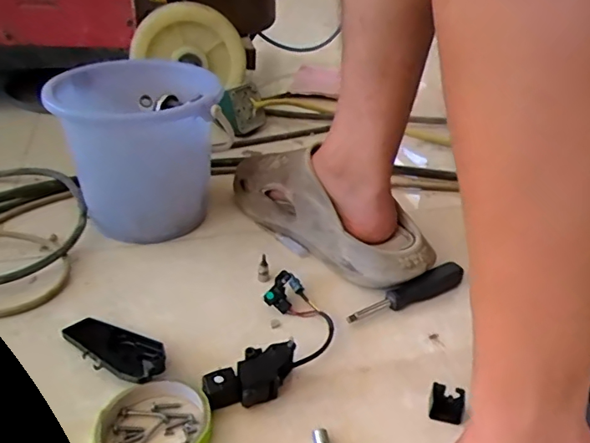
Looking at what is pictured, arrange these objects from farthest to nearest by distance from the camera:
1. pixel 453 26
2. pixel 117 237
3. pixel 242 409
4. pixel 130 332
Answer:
1. pixel 117 237
2. pixel 130 332
3. pixel 242 409
4. pixel 453 26

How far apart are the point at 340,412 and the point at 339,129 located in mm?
279

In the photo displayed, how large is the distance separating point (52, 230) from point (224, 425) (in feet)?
1.253

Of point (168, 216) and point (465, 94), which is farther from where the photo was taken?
point (168, 216)

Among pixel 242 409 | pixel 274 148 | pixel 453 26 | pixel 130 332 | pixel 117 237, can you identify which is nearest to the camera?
pixel 453 26

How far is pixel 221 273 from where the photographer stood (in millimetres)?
577

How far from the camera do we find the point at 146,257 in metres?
0.595

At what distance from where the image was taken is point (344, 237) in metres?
0.555

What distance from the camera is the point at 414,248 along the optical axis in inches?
21.64

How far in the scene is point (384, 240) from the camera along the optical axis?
1.909 feet

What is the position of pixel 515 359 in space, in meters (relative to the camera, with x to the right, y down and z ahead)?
(0.099, 0.062, 0.233)

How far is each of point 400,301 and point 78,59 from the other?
73.1cm

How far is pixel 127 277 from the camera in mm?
558

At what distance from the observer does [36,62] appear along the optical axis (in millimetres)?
908

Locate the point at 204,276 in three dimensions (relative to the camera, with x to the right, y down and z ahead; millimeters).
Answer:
(-100, 60, 569)

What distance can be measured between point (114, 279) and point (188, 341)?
0.125 metres

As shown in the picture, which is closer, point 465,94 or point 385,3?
point 465,94

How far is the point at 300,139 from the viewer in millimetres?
882

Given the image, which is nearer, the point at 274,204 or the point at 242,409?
the point at 242,409

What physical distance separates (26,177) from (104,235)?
191 mm

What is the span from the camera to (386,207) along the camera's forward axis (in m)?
0.564

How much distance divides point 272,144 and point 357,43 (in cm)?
40.5

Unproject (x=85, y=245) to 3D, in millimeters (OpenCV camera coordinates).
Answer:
(-242, 28, 597)
